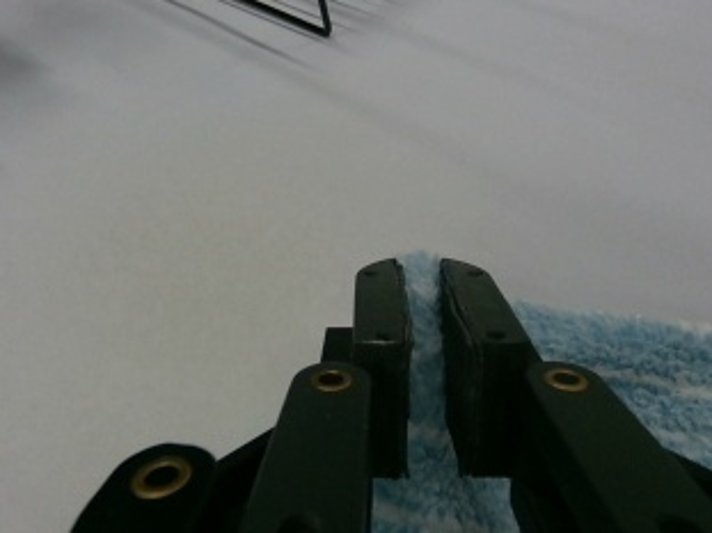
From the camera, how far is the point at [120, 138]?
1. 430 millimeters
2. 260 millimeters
2

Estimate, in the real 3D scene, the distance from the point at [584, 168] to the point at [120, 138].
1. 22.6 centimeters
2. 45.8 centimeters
1

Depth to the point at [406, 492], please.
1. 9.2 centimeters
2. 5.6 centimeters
1

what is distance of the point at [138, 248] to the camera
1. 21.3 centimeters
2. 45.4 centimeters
1

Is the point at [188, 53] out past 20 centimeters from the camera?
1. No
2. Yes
2

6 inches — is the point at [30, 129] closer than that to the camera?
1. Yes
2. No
2

